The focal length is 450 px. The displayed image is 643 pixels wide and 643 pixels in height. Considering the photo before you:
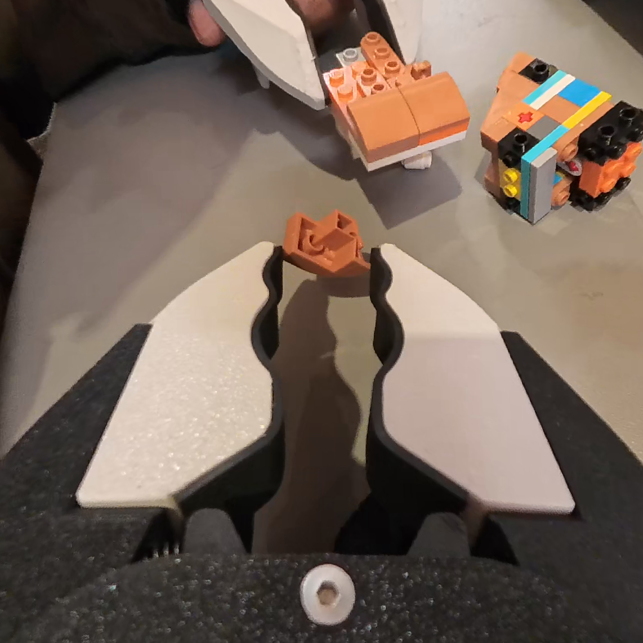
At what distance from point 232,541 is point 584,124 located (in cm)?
14.2

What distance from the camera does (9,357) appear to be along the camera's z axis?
23.3cm

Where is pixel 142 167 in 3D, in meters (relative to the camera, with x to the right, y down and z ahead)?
(-0.101, -0.089, 0.251)

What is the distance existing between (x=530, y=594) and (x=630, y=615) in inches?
0.52

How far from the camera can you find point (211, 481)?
0.068m

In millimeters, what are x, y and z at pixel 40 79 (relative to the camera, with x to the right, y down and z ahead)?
(-185, -161, 287)

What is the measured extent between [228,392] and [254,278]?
36 millimetres

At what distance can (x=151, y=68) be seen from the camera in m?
0.285

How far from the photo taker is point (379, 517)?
146mm

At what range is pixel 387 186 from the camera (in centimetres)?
18.7

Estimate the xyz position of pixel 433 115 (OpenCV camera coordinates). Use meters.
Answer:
(0.032, -0.060, 0.124)

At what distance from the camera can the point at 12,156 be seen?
0.272 meters

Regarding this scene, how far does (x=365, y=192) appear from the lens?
19.0 centimetres

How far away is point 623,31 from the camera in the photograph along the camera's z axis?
171mm

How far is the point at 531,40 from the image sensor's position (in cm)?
18.5
